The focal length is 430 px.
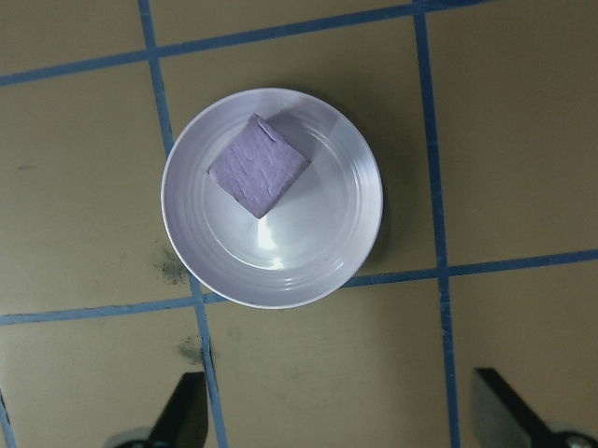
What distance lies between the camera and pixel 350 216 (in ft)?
1.316

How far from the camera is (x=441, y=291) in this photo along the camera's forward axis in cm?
41.3

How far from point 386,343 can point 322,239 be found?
122 millimetres

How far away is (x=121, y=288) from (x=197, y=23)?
267 millimetres

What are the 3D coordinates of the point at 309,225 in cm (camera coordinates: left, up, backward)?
(-0.5, -0.4, -41.0)

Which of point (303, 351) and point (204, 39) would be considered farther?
point (303, 351)

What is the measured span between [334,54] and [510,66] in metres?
0.154

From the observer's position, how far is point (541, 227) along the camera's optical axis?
396mm

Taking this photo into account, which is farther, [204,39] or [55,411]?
[55,411]

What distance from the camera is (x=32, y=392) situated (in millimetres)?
465

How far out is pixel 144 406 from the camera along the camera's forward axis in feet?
1.501

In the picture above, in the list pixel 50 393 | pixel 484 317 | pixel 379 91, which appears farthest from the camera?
pixel 50 393

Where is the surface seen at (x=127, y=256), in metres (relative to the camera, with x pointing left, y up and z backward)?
(0.176, -0.035, -0.430)

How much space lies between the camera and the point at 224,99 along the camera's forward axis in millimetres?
371

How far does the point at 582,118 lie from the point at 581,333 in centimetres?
20.2

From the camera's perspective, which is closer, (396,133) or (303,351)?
(396,133)

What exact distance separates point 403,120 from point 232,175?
0.161 m

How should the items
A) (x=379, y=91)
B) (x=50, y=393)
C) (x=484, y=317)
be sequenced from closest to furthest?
(x=379, y=91), (x=484, y=317), (x=50, y=393)

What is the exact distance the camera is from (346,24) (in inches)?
14.90

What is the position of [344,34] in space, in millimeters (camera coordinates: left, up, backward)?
(-35, 165, -380)

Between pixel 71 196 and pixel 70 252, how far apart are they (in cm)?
5.7

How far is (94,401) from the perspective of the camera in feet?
1.512

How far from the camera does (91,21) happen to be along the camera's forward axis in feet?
1.293
